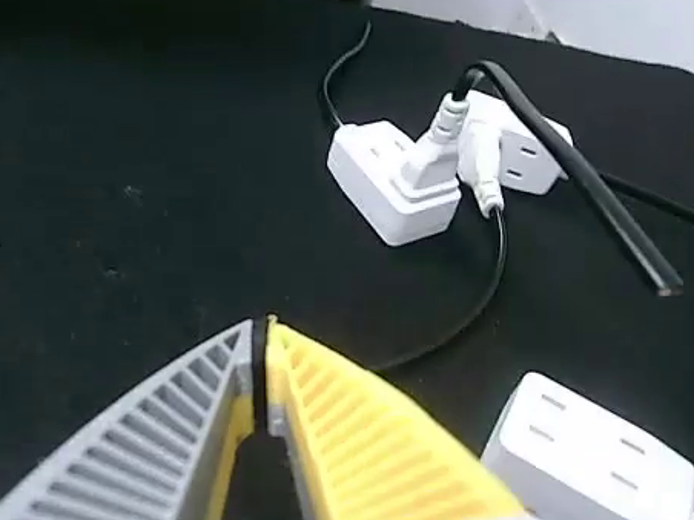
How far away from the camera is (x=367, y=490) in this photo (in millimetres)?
93

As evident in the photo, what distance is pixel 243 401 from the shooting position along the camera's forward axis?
12.2 centimetres

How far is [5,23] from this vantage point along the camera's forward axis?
28.0 centimetres

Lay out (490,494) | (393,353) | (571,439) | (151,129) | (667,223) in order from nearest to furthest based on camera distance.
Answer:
(490,494)
(571,439)
(393,353)
(151,129)
(667,223)

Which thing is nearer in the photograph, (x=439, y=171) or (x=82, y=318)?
(x=82, y=318)

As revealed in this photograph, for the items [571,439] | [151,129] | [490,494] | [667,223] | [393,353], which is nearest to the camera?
[490,494]

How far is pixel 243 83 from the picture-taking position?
0.29 meters

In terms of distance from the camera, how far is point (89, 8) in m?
0.30

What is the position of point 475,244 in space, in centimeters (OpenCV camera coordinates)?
(4.7, -0.6, 26.2)

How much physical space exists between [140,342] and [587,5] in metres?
1.50

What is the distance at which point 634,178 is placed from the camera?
0.33 meters

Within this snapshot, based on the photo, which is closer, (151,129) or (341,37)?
(151,129)

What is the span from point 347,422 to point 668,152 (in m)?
0.30

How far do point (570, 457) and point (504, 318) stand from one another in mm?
69

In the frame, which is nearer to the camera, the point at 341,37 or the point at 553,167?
the point at 553,167

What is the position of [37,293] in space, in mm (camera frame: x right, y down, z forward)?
(-87, 10, 192)

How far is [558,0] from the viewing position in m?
1.59

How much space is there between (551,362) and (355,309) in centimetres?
6.7

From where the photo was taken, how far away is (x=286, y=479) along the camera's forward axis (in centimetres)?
17.7

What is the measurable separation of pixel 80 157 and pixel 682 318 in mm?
226

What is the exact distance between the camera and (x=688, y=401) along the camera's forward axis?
0.24m

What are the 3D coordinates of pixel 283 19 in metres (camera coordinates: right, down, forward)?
(-0.032, -0.123, 0.348)

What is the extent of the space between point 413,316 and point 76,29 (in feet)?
0.63
